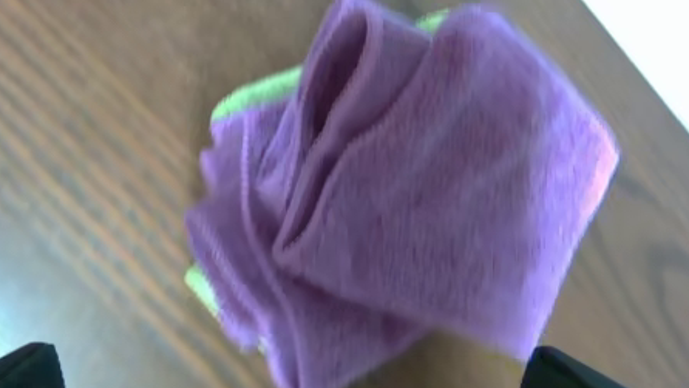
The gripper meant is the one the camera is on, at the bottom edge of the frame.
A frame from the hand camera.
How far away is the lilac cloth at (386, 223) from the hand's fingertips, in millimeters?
93 mm.

